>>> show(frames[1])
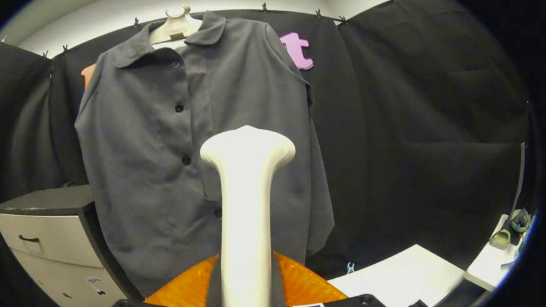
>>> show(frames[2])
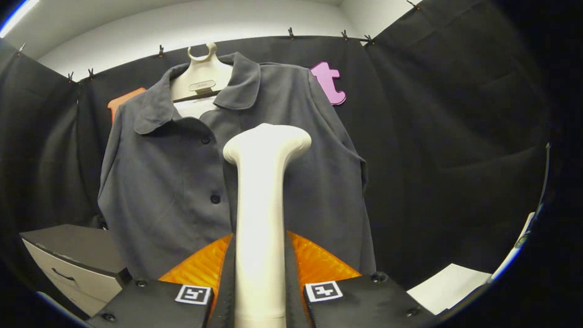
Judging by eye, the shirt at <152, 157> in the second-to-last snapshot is two hundred ninety-six millimetres from the camera.
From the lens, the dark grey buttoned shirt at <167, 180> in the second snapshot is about two hundred forty-eight millimetres away.
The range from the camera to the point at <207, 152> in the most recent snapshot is two hundred fifty-six millimetres.
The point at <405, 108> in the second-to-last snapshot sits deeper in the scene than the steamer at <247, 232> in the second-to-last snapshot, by seven hundred twenty-six millimetres.
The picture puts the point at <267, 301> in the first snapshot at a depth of seventy-nine millimetres.
